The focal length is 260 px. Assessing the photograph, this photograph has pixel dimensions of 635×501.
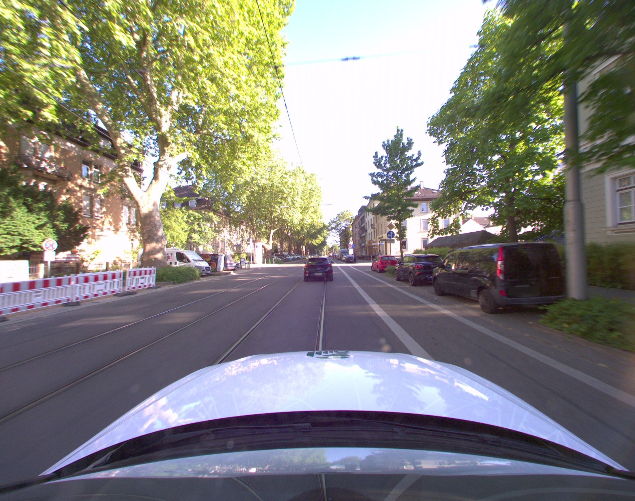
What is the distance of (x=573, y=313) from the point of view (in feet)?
15.3

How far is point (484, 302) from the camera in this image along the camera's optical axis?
6.74m

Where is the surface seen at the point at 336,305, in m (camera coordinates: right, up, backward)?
(0.58, -1.64, -7.91)

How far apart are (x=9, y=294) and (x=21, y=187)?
14.8 metres

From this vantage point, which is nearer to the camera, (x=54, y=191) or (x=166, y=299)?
(x=166, y=299)

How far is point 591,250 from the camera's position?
8947 millimetres

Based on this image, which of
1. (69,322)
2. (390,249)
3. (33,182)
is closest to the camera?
(69,322)

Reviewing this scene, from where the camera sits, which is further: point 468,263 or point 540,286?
point 468,263

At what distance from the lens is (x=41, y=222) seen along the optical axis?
16.7m

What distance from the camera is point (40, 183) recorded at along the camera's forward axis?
69.8 feet

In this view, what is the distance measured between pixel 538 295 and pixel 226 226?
194 feet

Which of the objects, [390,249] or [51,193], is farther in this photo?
[390,249]

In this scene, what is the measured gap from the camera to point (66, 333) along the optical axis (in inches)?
229

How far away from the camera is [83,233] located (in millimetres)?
19820

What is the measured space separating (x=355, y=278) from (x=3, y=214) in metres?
21.6

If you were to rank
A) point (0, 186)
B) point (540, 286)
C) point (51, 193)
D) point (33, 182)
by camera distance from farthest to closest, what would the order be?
point (33, 182) > point (51, 193) > point (0, 186) > point (540, 286)

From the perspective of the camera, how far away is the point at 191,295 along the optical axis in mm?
11094

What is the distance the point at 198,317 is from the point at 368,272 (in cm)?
1766

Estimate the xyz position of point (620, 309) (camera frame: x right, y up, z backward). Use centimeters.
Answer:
(534, -102, -445)

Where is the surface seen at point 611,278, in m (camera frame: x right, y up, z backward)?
(9.70, -0.90, -8.35)

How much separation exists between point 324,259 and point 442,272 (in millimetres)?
7030

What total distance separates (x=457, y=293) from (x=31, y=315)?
13.4m

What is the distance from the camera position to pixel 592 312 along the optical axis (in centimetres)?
444
